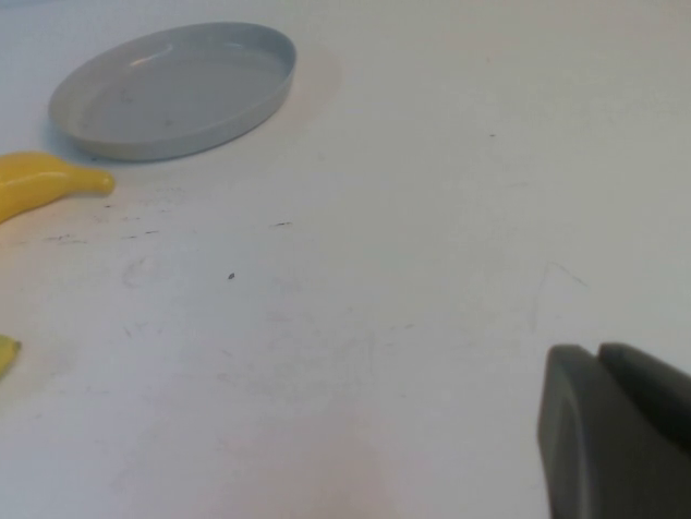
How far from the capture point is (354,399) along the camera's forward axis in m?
0.272

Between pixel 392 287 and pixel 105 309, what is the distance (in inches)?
5.66

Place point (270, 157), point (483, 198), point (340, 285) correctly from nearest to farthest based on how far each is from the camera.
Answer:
point (340, 285)
point (483, 198)
point (270, 157)

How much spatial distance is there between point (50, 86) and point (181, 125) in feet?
0.473

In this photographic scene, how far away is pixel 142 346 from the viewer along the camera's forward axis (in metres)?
0.306

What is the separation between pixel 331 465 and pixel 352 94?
0.297 m

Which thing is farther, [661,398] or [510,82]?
[510,82]

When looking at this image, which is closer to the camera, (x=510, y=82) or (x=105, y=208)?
(x=105, y=208)

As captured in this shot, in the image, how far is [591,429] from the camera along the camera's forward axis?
0.286 ft

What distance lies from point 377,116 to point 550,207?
14.4cm

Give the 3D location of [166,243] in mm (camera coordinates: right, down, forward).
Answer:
(-99, -9, 362)

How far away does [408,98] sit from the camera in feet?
1.506

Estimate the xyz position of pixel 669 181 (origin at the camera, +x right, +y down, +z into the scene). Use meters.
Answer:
(0.176, -0.042, 0.362)

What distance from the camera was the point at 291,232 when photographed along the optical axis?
36.0 cm

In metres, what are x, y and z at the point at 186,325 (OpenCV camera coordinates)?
(-0.076, 0.032, 0.313)

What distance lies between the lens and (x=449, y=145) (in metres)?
0.410

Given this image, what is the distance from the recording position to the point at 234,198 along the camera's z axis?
388 mm

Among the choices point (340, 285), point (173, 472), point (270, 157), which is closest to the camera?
point (173, 472)

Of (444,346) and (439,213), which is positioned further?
(439,213)

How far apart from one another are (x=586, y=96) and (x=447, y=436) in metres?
0.280

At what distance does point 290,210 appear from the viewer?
375 mm

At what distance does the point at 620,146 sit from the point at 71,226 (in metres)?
0.324

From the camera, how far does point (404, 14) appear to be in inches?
22.40
